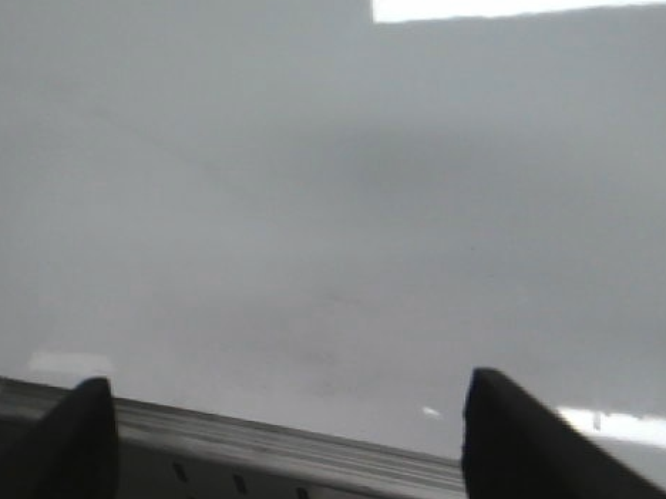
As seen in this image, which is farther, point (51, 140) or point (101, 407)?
point (51, 140)

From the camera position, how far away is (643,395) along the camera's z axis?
10.79 inches

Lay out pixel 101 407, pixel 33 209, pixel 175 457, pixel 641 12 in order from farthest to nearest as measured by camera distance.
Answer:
pixel 33 209 → pixel 175 457 → pixel 641 12 → pixel 101 407

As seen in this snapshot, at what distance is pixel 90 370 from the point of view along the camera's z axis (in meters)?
0.318

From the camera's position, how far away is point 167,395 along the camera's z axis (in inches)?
12.18

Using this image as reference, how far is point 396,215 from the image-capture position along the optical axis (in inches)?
11.64

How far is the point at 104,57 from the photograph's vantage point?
32.6 cm

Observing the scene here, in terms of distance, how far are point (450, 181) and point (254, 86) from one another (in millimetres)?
97

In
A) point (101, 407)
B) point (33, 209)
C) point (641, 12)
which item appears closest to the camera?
point (101, 407)

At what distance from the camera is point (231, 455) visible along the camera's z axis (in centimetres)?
29.8

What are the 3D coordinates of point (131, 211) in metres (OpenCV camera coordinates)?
(-0.094, -0.018, 0.319)

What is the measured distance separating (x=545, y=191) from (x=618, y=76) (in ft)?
0.172

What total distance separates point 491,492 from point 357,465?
0.193 m

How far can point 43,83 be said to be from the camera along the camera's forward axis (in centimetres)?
33.2

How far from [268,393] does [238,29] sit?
0.163 meters

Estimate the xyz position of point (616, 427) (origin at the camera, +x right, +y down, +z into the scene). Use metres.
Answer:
(0.108, 0.068, 0.275)

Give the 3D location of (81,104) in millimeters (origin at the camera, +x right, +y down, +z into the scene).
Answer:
(-120, -69, 327)

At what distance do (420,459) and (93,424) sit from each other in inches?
8.31

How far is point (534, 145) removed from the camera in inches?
11.27

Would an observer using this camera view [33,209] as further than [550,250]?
Yes

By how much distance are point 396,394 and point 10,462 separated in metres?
0.219

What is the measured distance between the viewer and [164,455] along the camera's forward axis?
0.306 m

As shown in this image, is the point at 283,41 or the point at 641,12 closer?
the point at 641,12
